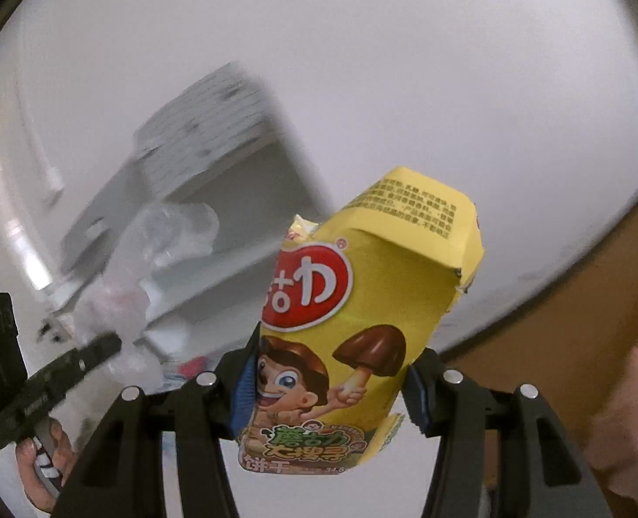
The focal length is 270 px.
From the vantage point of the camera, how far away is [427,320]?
94 millimetres

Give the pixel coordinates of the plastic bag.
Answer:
[154,255]

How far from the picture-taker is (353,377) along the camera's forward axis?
0.10 meters

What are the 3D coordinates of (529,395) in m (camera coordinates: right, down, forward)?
(0.077, 0.050, 0.066)

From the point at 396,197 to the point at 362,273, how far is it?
0.03m

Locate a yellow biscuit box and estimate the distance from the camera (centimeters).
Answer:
(363, 325), 9.4 centimeters

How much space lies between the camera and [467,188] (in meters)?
0.64

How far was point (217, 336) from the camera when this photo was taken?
0.59 meters

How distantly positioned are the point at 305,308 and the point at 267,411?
5.0 centimetres

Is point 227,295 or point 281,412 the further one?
point 227,295

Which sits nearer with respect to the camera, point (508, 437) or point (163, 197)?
point (508, 437)

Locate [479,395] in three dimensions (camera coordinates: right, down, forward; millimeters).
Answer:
(55, 48, 72)

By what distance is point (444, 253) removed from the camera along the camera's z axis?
8.5 centimetres

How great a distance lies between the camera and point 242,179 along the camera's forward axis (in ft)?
1.83

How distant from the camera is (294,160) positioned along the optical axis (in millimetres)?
556

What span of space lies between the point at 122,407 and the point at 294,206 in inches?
22.10

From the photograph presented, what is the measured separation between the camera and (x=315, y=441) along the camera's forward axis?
10.5 cm

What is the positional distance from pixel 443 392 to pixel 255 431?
0.08 m

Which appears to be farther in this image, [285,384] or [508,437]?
[285,384]
